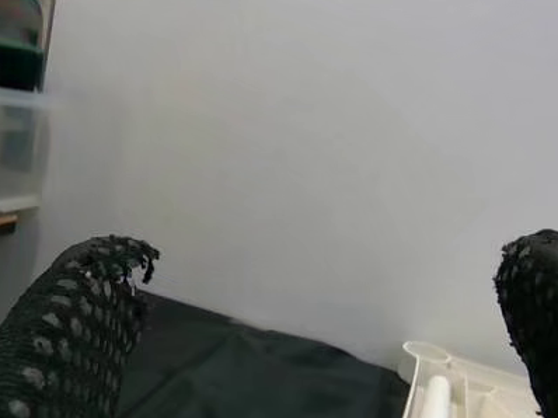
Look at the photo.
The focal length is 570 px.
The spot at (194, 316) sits 69.0 centimetres from the camera.
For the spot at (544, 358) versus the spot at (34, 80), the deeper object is the spot at (34, 80).
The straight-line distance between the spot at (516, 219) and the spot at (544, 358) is 60.4 centimetres.
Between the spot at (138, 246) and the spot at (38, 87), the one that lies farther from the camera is the spot at (38, 87).
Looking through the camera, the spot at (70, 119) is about 72.6 centimetres away.
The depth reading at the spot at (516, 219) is 64.2 centimetres.
